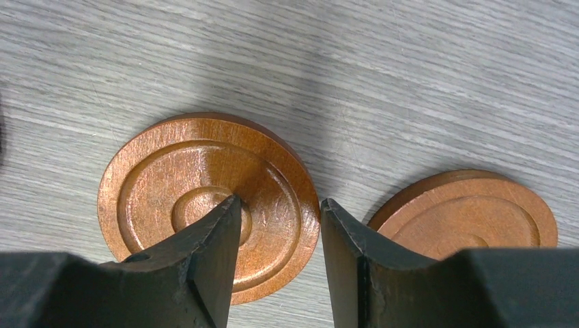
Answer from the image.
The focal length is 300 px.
How far does the TCP still need to travel forward to reach the level of the reddish-brown coaster at pixel (203,156)?
Answer:
1cm
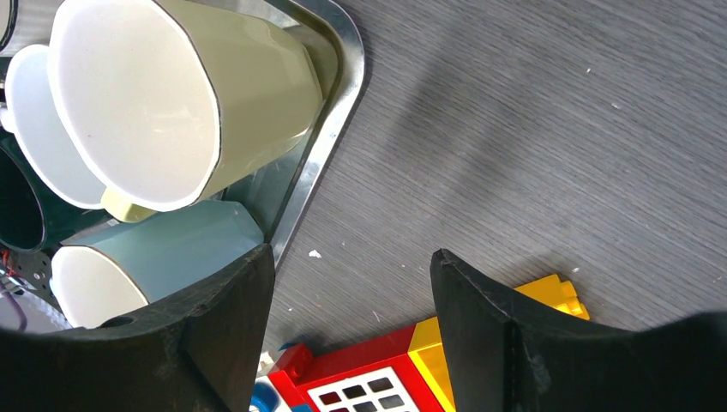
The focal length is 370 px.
How far does the TCP still need to travel forward to reach the level of the dark green cup at pixel (26,221)?
1: 9cm
2: 4cm
3: 2cm
Answer:
1: 9cm
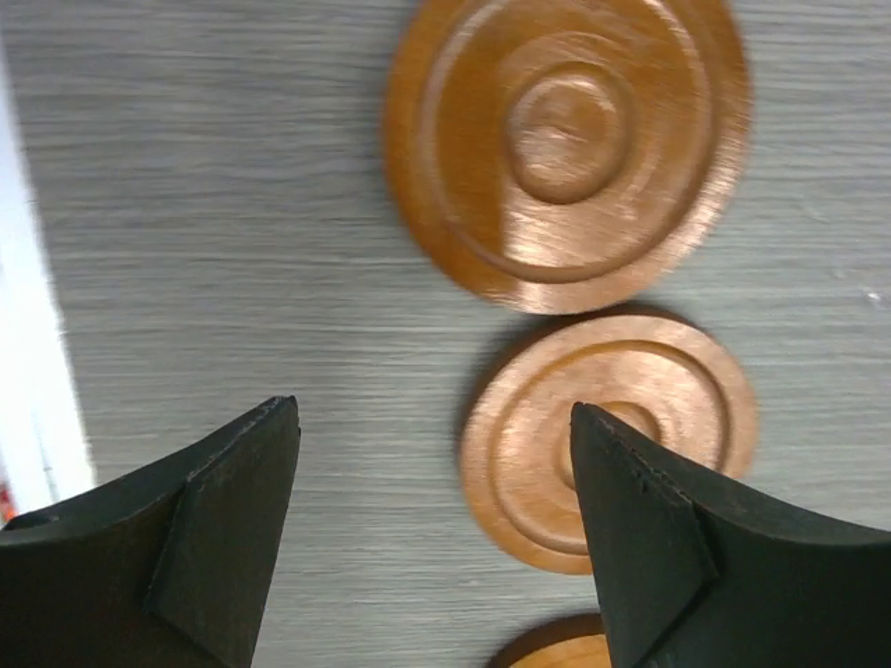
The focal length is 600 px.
How far does the TCP still need to travel forward to reach the level of the reddish-brown coaster at pixel (567,103)?
1: 8cm
2: 5cm
Answer:
1: 8cm
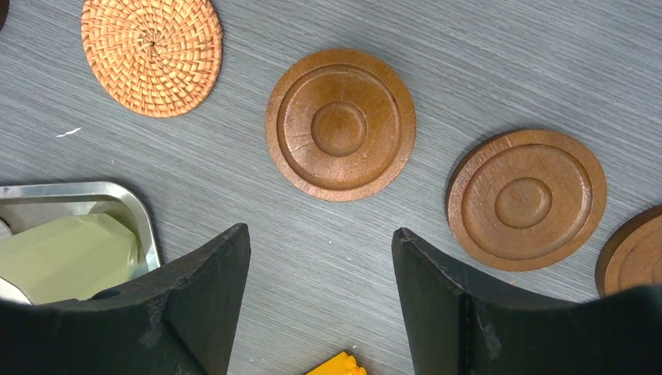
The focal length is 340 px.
How far does the TCP still need to travel forward to reach the level of the metal tray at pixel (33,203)?
1: 22cm
2: 2cm
3: 10cm
4: 5cm
Answer:
3: 10cm
